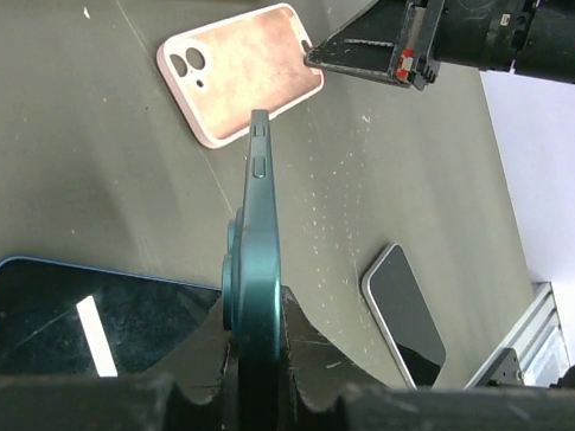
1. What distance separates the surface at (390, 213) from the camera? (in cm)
46.6
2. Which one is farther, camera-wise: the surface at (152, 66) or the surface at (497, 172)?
surface at (497, 172)
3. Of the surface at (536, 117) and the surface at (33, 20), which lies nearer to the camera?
surface at (33, 20)
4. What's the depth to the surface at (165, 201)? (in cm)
28.4
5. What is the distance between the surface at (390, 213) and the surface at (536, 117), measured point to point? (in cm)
39.2
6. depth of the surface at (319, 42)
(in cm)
42.8
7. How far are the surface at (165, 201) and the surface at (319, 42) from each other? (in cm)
23.1
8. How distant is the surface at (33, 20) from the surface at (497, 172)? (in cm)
62.3
